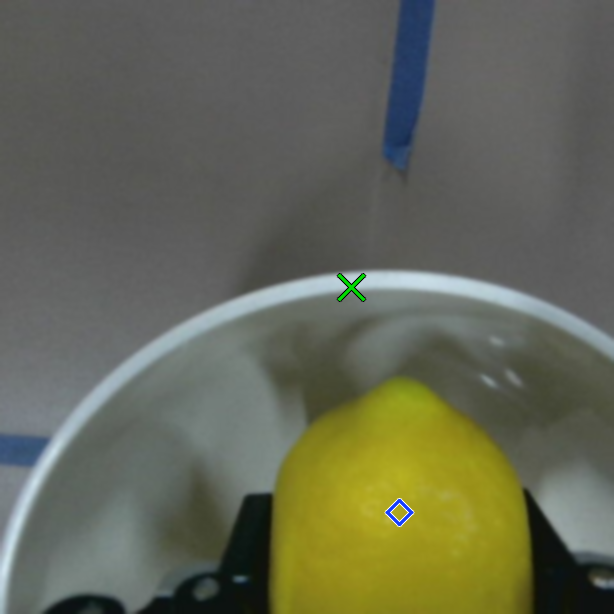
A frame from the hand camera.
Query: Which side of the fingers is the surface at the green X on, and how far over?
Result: Measured left/right from the fingertips, the surface at the green X sits 0.9 cm to the left.
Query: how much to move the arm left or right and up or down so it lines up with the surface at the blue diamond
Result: In the plane normal to the approach direction, the tool must move to align with the surface at the blue diamond by 0.1 cm to the right and 2.0 cm up.
